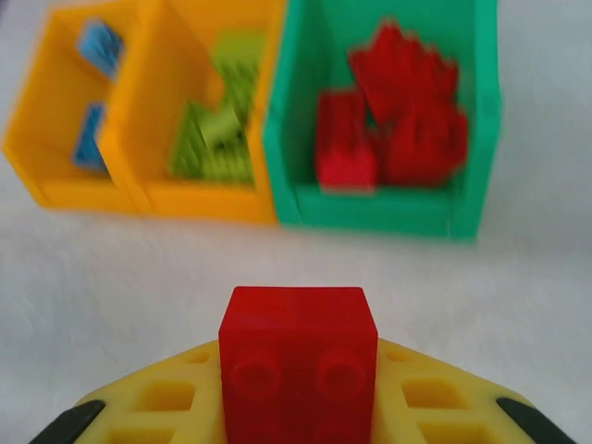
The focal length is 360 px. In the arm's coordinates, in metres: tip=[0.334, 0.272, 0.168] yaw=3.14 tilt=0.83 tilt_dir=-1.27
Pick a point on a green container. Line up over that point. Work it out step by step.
Green container: pixel (379, 223)
Going straight down, the gripper lands at: (373, 351)
Gap right in the image ≈ 0.015 m
Gap up in the image ≈ 0.073 m
Image right, in the arm's axes = (cos(yaw), sin(yaw)) = (cos(3.14), sin(3.14)) = (-1.000, 0.002)
Image up, in the arm's axes = (-sin(yaw), cos(yaw)) = (-0.002, -1.000)
Move = gap right · image right + gap up · image up = 0.015 · (-1.000, 0.002) + 0.073 · (-0.002, -1.000) = (-0.015, -0.073) m
Goal = tip + move = (0.334, 0.272) + (-0.015, -0.073) = (0.319, 0.199) m
Length of the move = √((-0.015)² + (-0.073)²) = 0.075 m
Lined up to begin with (within 0.02 m)? 0.075 ≥ 0.02, so no
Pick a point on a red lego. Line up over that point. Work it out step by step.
Red lego: pixel (298, 365)
Going straight down, the gripper lands at: (373, 351)
Gap right in the image ≈ 0.010 m (measured in the arm's xy plane; from this camera angle, the point appears left of the landing spot)
Gap up in the image ≈ 0.000 m
Image right, in the arm's axes = (cos(yaw), sin(yaw)) = (cos(3.14), sin(3.14)) = (-1.000, 0.002)
Image up, in the arm's axes = (-sin(yaw), cos(yaw)) = (-0.002, -1.000)
Move = gap right · image right + gap up · image up = 0.010 · (-1.000, 0.002) + 0.000 · (-0.002, -1.000) = (-0.010, 0.000) m
Goal = tip + move = (0.334, 0.272) + (-0.010, 0.000) = (0.324, 0.272) m
Length of the move = √((-0.010)² + 0.000²) = 0.010 m
Lined up to begin with (within 0.02 m)? 0.010 < 0.02, so yes
